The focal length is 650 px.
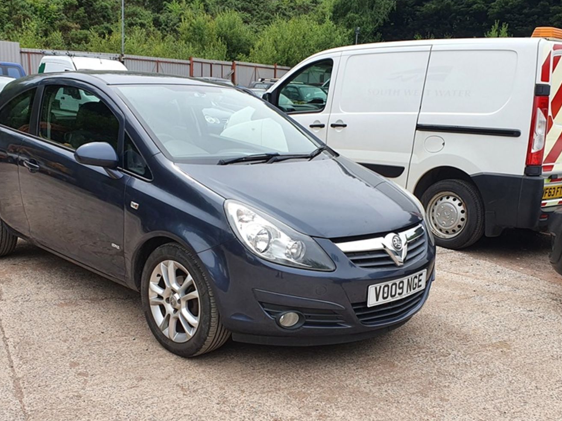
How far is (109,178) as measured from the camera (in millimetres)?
3840

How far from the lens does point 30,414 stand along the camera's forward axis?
280 cm

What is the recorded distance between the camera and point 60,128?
4.40 m

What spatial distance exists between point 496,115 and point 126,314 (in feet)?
11.6

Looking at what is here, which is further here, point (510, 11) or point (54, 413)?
point (510, 11)

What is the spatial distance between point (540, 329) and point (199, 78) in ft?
9.86

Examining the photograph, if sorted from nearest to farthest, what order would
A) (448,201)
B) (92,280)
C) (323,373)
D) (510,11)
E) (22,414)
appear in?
(22,414)
(323,373)
(92,280)
(448,201)
(510,11)

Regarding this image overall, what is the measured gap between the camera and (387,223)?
350 centimetres

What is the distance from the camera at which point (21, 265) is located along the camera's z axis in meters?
5.04

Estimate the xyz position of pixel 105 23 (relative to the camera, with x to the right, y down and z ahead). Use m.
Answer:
(-13.22, -14.03, 49.32)

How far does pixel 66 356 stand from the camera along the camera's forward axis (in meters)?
3.43

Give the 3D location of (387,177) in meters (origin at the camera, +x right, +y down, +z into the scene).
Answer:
(1.07, -0.33, 6.51)

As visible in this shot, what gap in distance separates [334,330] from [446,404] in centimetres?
64

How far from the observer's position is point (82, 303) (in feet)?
14.0

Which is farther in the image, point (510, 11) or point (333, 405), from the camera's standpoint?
point (510, 11)

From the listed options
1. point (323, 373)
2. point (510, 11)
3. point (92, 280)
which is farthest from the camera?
point (510, 11)

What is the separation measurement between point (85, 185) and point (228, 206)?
1163 mm

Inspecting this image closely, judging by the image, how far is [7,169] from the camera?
4.72 m

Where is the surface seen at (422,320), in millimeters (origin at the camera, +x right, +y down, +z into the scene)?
(914, 713, 4153)

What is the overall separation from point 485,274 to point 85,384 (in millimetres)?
3461

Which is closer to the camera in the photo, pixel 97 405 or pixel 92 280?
pixel 97 405

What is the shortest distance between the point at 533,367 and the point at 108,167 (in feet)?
8.63

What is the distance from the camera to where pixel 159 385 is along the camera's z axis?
10.3 ft
